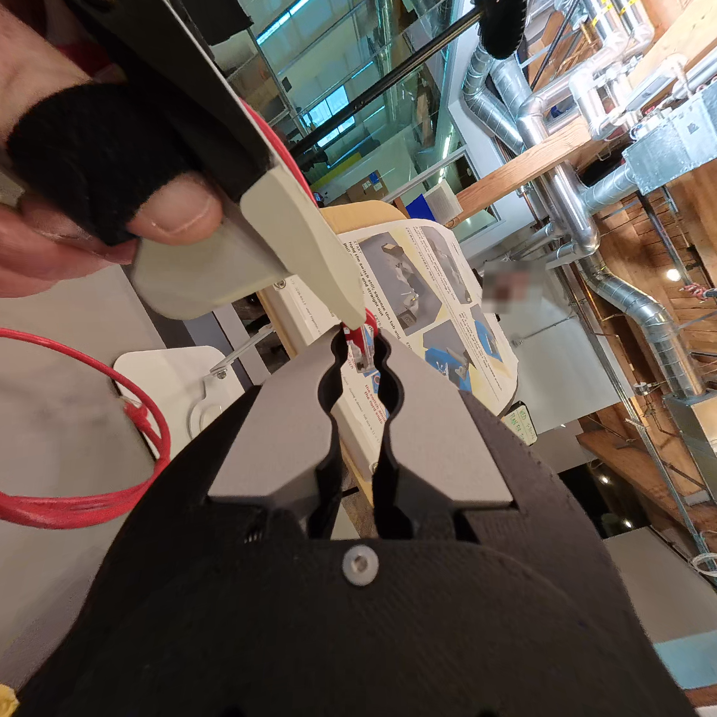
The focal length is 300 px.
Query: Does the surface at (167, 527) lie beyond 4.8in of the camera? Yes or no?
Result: No.
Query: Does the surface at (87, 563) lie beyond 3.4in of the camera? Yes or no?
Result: Yes.
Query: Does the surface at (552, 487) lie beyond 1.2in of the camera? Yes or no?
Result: Yes.
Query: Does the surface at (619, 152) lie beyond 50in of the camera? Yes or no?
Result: Yes.
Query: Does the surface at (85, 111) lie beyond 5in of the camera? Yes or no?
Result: No.
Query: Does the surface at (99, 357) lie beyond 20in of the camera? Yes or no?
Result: No.
